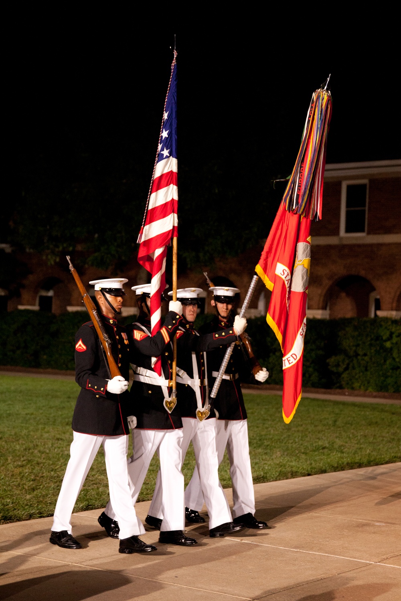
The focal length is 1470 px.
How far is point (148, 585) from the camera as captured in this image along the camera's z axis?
9.70 metres

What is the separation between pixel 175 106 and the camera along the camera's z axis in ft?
45.2

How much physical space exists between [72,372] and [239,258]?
29.1 feet

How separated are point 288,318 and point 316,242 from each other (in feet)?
115

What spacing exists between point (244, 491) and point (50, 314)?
33.8 m

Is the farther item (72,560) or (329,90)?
(329,90)

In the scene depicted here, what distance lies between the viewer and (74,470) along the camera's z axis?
37.2 ft

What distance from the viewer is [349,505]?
1477 cm

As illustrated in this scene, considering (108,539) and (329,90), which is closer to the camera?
(108,539)

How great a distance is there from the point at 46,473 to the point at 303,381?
21.4 meters

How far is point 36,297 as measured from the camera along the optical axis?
5706 cm

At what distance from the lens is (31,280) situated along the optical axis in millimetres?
57141

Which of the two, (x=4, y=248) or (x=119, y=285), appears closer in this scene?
(x=119, y=285)

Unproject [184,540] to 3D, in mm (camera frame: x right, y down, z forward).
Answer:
(-125, 1903, 11674)

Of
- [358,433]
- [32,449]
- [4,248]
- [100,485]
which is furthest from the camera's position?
[4,248]

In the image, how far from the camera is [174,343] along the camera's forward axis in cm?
1216

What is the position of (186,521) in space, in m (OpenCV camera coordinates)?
(-0.13, 2.02, 13.48)

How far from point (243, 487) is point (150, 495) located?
2.51 meters

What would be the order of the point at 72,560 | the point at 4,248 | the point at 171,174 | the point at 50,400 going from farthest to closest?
the point at 4,248 > the point at 50,400 > the point at 171,174 > the point at 72,560

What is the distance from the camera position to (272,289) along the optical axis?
13.5 m

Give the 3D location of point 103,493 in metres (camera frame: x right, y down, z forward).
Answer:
(-1.00, 1.99, 15.21)

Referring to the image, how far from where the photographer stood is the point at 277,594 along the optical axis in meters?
9.46

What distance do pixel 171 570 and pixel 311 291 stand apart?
37857 mm
